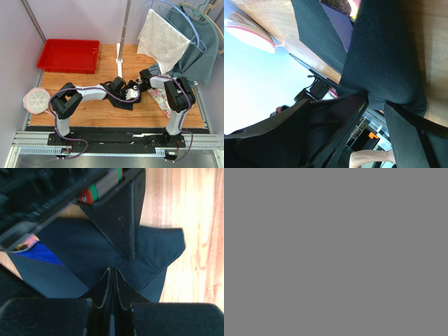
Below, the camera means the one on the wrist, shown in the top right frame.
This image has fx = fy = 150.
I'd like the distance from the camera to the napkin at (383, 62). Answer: 7.8 centimeters.
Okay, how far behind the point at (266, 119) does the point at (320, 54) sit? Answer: 11.8 centimeters.
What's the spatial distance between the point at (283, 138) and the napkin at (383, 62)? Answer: 7.0 centimeters.
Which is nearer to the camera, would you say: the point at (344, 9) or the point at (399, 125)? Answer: The point at (344, 9).
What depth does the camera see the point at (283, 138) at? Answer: 8.9 centimeters.
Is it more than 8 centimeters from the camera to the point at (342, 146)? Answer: Yes.
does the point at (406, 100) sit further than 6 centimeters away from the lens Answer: Yes.
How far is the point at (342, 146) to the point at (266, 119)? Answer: 8.1 centimeters.
